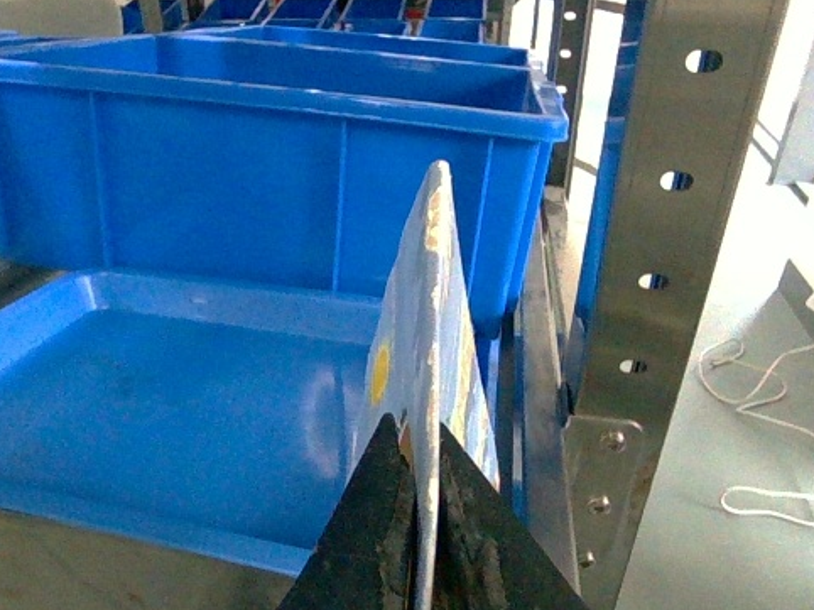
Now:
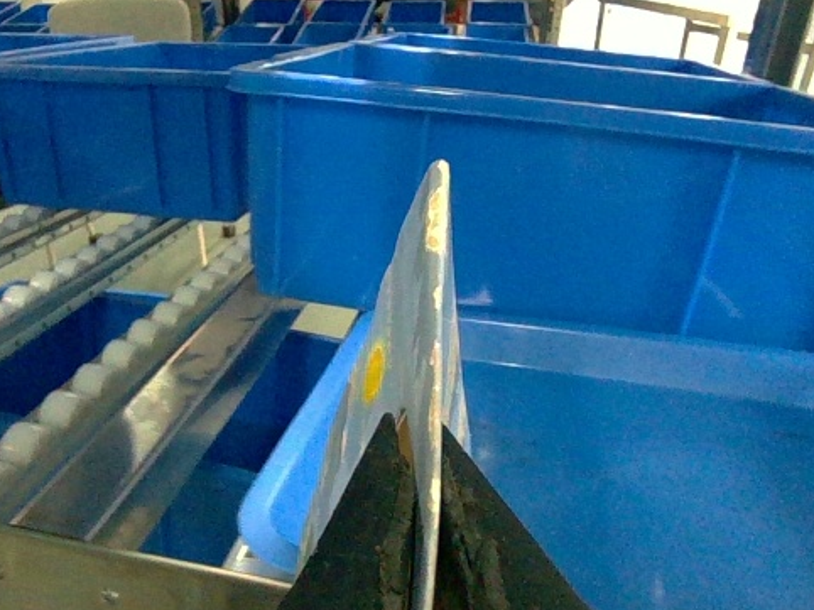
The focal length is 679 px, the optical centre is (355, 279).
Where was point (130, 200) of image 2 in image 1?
out of view
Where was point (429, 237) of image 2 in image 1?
moved
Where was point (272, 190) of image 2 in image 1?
out of view
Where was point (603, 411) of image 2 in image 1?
[238, 362]
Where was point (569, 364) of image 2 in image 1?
[236, 323]
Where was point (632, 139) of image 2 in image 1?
[261, 115]
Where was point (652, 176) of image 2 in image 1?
[285, 149]
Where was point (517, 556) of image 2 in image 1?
on the gripper
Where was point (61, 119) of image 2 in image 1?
out of view
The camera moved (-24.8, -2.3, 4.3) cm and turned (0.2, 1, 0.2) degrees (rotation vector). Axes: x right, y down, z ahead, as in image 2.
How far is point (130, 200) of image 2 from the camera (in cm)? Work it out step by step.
Same point in image 1: out of view, so can't triangulate
Depth by eye ~ 79.1 cm
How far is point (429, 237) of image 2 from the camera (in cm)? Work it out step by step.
Same point in image 1: it moved, so can't triangulate
Depth by eye ~ 11.1 cm
